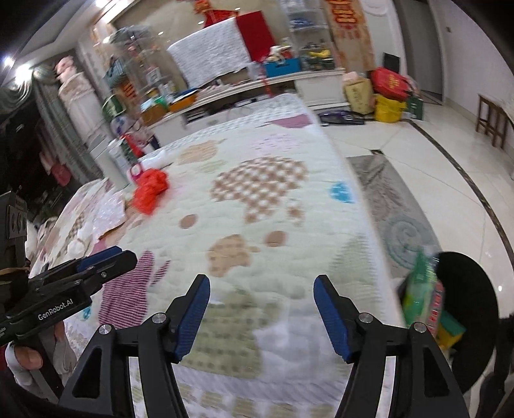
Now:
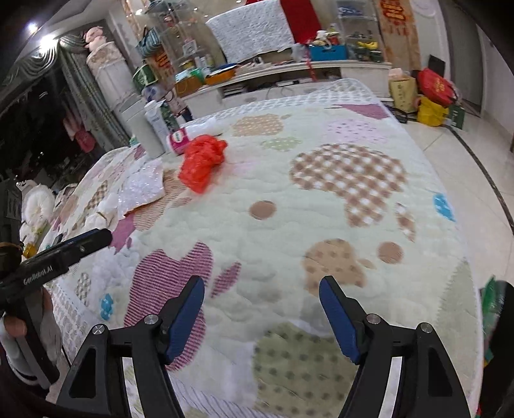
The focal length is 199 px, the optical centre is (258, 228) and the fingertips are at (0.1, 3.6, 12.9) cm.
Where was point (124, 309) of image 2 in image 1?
[99, 308]
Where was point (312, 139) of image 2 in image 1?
[235, 158]
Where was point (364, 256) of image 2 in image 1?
[252, 244]
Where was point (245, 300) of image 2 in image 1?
[171, 285]
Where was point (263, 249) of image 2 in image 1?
[185, 249]
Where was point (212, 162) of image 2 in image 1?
[155, 190]
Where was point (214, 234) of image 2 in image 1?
[156, 243]
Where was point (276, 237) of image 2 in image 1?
[194, 239]
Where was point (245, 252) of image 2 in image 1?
[174, 253]
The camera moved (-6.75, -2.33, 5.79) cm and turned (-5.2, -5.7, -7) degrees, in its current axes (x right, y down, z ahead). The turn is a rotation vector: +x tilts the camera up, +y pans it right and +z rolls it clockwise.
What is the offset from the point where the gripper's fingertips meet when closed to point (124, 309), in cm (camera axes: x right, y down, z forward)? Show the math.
Match in image 1: (99, 308)
Lens distortion: noticeable, but triangulation still works here
Corrected for the turn = (99, 308) rotated by (5.2, 5.7, 7) degrees = (126, 266)
Shift in y = 266 - 309 = -43 px
Pixels from centre = 266 - 228 = 38 px
Depth = (focal length · move down - pixels from centre · move ahead) / shift = (199 · (-2.33) - 38 · 5.79) / (-43) = (-463.67 - 220.02) / (-43) = -683.69 / (-43) = 15.9 cm
Right of the camera ≈ -13.8 cm
Down from the camera ≈ 8.3 cm
From the fingertips = (right, down, depth) - fingertips = (-13.8, 8.3, 15.9) - (0.1, 3.6, 12.9) = (-13.9, 4.7, 3.0) cm
Would the fingertips close on that exact spot? no
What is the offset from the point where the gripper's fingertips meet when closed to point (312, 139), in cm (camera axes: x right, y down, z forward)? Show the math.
Match in image 1: (235, 158)
Lens distortion: too large to triangulate
Depth by eye ≈ 25.7 cm
Right of the camera ≈ 7.7 cm
Down from the camera ≈ -12.8 cm
From the fingertips = (right, down, depth) - fingertips = (7.7, -12.8, 25.7) - (0.1, 3.6, 12.9) = (7.6, -16.4, 12.8) cm
Would the fingertips close on that exact spot? no
